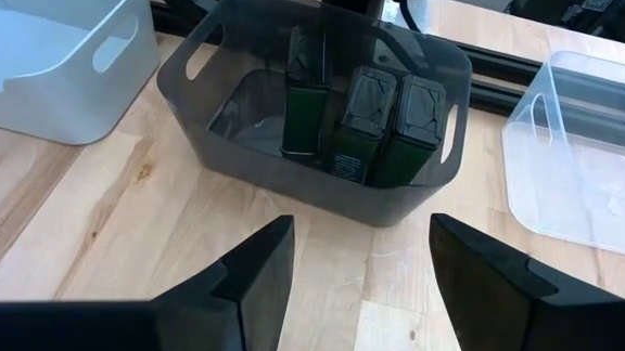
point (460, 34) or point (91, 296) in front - point (91, 296)
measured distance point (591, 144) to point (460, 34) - 19 cm
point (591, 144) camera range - 34 cm
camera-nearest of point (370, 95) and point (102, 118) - point (370, 95)
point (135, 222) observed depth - 25 cm
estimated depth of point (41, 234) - 24 cm
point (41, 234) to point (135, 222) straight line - 6 cm
